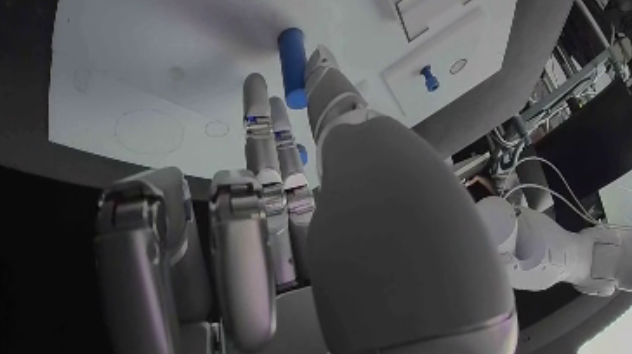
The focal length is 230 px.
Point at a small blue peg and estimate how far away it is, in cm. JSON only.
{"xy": [292, 61], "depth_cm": 12.6}
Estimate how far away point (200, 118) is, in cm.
18.0
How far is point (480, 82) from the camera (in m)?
0.317
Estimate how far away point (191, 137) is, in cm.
19.5
